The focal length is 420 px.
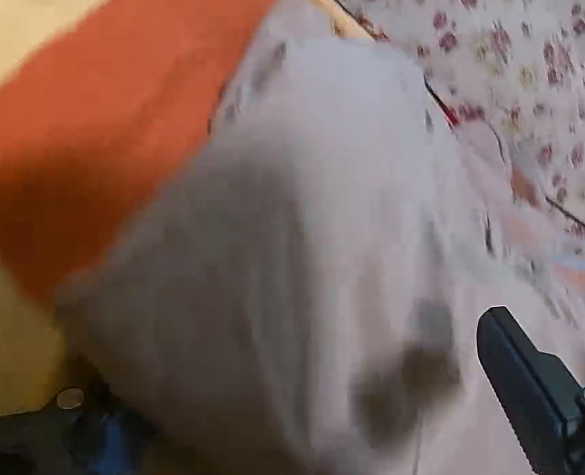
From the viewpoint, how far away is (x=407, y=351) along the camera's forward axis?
119 mm

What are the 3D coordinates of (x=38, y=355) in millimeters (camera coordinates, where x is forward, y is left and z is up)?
(86, 63, -30)

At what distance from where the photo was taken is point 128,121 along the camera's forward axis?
128 millimetres

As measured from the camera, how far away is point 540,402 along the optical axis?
0.239 ft

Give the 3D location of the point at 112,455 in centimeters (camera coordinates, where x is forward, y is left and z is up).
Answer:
(7.5, 3.9, -4.7)

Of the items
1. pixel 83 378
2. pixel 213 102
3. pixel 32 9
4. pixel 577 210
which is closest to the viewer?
pixel 83 378

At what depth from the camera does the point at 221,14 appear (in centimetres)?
20.3

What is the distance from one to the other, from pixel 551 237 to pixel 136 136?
0.363m

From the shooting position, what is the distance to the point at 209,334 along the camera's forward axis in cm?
10.1

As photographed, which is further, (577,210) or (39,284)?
(577,210)

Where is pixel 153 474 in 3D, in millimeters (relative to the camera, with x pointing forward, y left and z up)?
(97, 39, -65)

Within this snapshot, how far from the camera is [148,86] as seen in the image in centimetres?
13.9

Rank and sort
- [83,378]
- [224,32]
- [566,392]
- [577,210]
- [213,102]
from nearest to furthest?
[566,392] < [83,378] < [213,102] < [224,32] < [577,210]

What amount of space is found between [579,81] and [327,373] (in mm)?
545

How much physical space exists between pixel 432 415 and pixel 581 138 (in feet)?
1.661

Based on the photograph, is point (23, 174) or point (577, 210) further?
point (577, 210)

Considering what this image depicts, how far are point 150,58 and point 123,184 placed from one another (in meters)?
0.060

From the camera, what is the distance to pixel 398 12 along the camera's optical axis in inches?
14.44

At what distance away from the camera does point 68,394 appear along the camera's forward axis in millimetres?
81

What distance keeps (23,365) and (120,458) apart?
3.2 cm

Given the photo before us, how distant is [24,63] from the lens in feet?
0.351

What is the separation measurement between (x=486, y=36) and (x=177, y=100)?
1.245ft

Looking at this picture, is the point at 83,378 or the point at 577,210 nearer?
the point at 83,378
